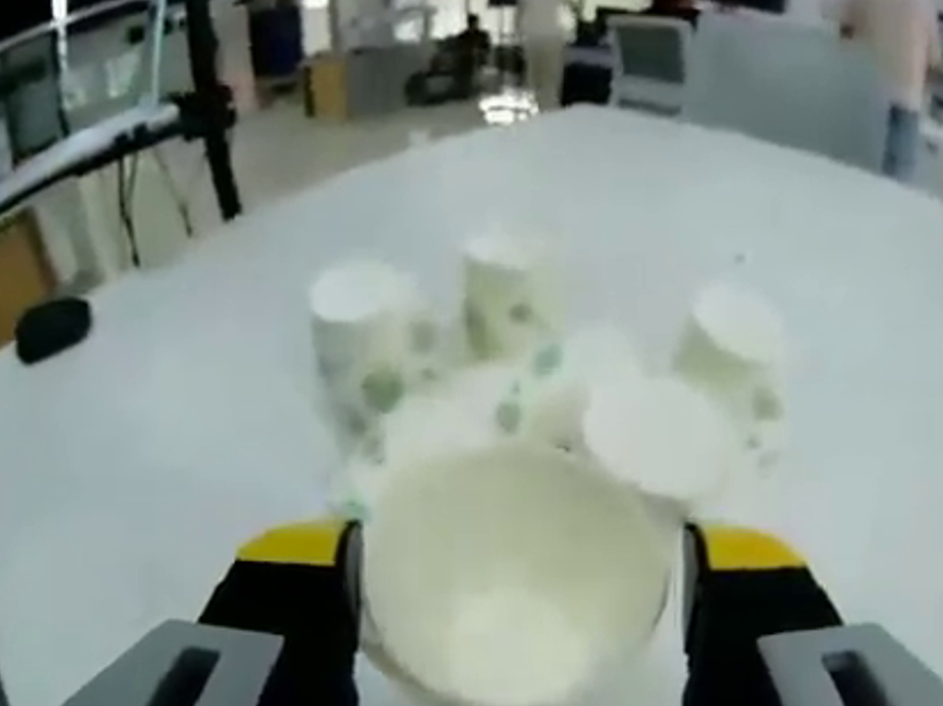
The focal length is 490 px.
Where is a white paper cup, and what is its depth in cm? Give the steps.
Position in the image: (509, 293)
Opposite edges: (465, 297), (556, 288)
Size in the image = √((556 − 465)² + (297 − 288)²) = 91 px
Real size ≈ 4.4 cm
Depth = focal length × real size ÷ size in the image = 490 × 4.4 ÷ 91 = 23.7 cm
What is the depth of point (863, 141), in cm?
72.5
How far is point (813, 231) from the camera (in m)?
0.47
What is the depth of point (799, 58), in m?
0.76
